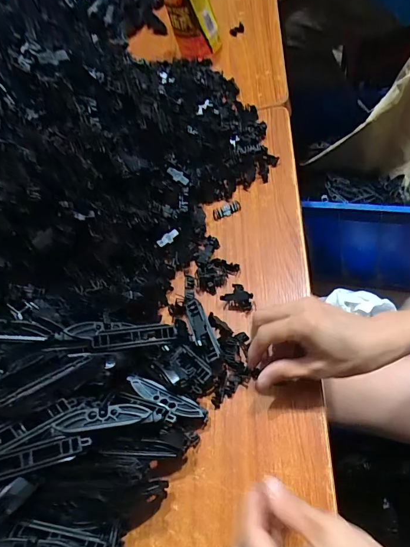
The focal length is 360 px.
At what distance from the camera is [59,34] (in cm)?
49.3

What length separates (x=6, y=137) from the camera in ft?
1.30

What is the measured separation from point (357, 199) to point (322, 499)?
2.975 feet

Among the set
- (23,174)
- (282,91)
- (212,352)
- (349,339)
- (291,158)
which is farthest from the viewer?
(282,91)

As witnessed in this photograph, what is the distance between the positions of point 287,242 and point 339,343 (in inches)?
6.81

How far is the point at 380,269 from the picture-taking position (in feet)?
3.12

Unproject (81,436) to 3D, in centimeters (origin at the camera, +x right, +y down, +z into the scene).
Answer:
(-9.2, 13.1, 28.9)

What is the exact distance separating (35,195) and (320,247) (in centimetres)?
70.9

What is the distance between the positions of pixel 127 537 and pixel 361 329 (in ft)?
0.87

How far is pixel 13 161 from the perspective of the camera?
0.38m

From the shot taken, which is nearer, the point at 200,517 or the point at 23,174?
the point at 200,517

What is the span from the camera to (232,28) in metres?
0.70

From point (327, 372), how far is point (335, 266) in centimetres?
77.2

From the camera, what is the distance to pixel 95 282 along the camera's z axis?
41.0 cm

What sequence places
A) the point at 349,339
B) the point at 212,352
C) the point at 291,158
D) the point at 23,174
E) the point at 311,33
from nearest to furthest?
the point at 349,339 < the point at 212,352 < the point at 23,174 < the point at 291,158 < the point at 311,33

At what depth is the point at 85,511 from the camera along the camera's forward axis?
0.28 m

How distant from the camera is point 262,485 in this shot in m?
0.21

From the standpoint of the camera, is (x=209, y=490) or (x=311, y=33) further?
(x=311, y=33)

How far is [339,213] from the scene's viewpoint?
81.6 centimetres

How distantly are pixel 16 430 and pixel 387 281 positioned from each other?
0.96 meters

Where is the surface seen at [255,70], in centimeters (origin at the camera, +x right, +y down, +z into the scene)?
(9.0, -28.5, 60.9)

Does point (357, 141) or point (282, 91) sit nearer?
point (282, 91)

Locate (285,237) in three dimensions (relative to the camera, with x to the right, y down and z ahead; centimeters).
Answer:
(9.8, -3.5, 41.6)
